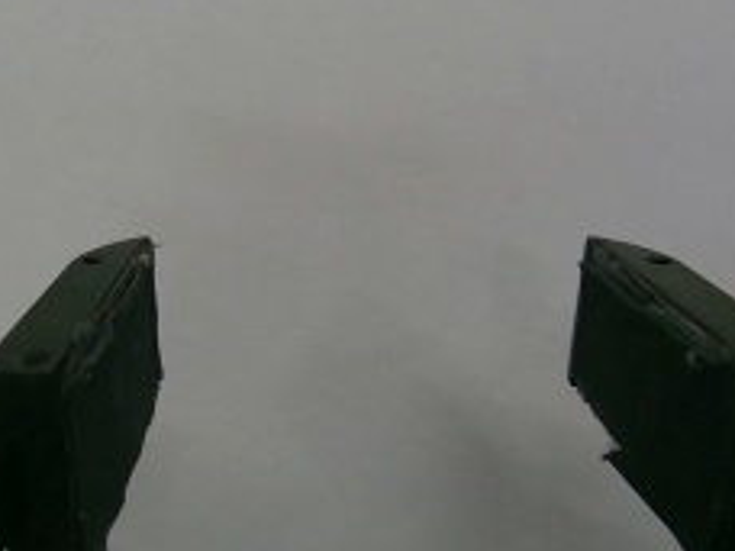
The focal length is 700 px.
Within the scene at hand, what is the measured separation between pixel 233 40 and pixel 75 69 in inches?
1.67

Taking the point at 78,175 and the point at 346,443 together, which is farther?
the point at 78,175

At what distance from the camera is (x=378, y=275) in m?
0.15

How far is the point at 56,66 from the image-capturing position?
177mm

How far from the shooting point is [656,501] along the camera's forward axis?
0.280 ft

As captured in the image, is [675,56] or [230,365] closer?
[230,365]

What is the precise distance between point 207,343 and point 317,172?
0.05 metres

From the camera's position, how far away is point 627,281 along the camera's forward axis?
0.09 m

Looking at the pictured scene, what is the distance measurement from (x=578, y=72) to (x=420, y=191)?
0.179ft

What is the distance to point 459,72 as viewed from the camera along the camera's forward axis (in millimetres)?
176

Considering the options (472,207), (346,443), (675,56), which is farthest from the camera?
(675,56)

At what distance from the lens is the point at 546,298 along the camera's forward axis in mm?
146

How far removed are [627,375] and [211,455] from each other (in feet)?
0.25

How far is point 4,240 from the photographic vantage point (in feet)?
0.49

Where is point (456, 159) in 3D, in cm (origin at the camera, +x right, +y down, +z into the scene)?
(2.0, -2.7, 16.3)

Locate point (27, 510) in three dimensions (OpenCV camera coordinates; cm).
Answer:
(-3.2, 2.2, 6.5)

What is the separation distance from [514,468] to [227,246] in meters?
0.07

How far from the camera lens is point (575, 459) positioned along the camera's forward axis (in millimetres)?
130

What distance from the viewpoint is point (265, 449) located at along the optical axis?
130mm

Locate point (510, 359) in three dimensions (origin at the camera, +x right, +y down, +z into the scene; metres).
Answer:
(0.027, 0.016, 0.139)

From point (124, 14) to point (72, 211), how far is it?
0.217 ft

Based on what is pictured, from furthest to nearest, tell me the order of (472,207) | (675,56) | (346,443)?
(675,56) > (472,207) > (346,443)
